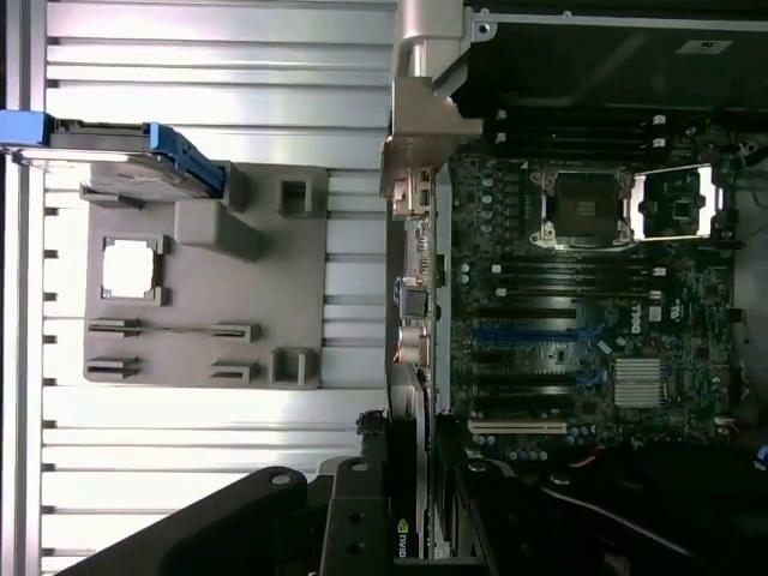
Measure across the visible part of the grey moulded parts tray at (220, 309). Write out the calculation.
Real size ≈ 21.5 cm
Edge pixels: (88, 271), (323, 278)
Size in pixels = √((323 − 88)² + (278 − 271)²) = 235 px
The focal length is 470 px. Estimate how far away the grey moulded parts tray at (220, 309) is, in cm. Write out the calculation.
Depth = focal length × real size ÷ size in pixels = 470 × 21.5 ÷ 235 = 43.0 cm
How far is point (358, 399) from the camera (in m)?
0.443
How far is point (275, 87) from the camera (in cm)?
44.2
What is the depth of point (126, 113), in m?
0.443
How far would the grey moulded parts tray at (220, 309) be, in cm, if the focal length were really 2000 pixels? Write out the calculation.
Depth = focal length × real size ÷ size in pixels = 2000 × 21.5 ÷ 235 = 183.0 cm
